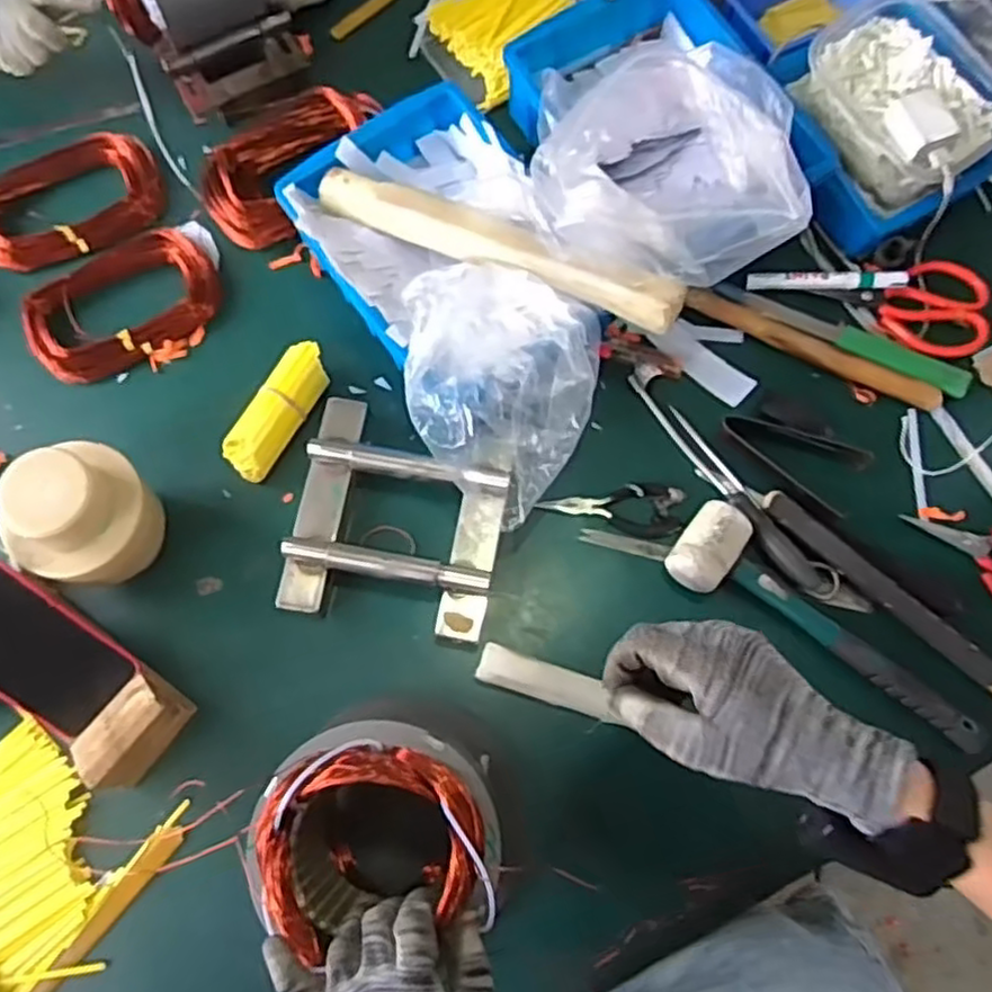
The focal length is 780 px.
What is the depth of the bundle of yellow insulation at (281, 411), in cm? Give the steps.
Edges: (320, 350), (236, 472)
True size across the line of sight ≈ 13.6 cm
Apparent size = √((320 - 236)² + (472 - 350)²) = 148 px
Depth = focal length × true size / apparent size = 780 × 13.6 / 148 = 71.7 cm
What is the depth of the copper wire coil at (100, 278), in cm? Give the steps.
Edges: (32, 355), (217, 266)
True size across the line of sight ≈ 19.8 cm
Apparent size = √((217 - 32)² + (355 - 266)²) = 205 px
Depth = focal length × true size / apparent size = 780 × 19.8 / 205 = 75.3 cm
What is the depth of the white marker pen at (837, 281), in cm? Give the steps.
Edges: (745, 284), (909, 281)
True size across the line of sight ≈ 15.5 cm
Apparent size = √((909 - 745)² + (284 - 281)²) = 164 px
Depth = focal length × true size / apparent size = 780 × 15.5 / 164 = 73.7 cm
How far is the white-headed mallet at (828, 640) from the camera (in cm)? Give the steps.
Edges: (670, 552), (987, 737)
True size across the line of sight ≈ 30.4 cm
Apparent size = √((987 - 670)² + (737 - 552)²) = 367 px
Depth = focal length × true size / apparent size = 780 × 30.4 / 367 = 64.6 cm
